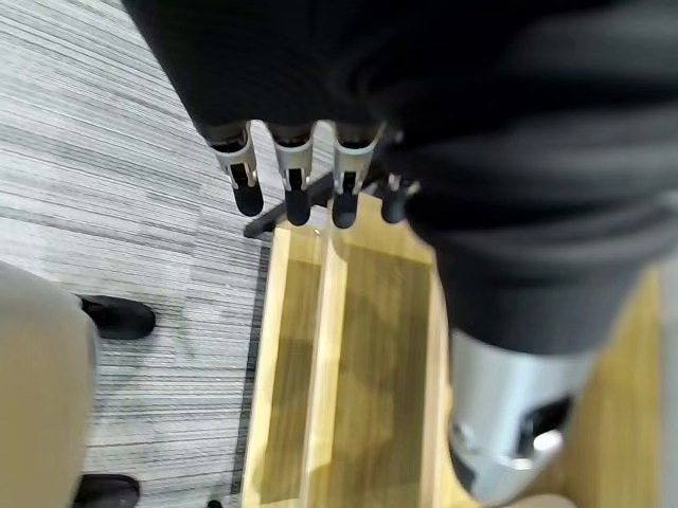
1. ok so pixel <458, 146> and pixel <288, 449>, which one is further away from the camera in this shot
pixel <288, 449>
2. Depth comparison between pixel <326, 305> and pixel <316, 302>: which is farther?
pixel <316, 302>
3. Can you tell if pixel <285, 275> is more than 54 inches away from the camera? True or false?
false
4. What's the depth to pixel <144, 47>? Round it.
23 inches
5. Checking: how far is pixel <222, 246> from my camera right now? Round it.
25 inches
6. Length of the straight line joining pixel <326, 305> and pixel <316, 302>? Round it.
8 inches
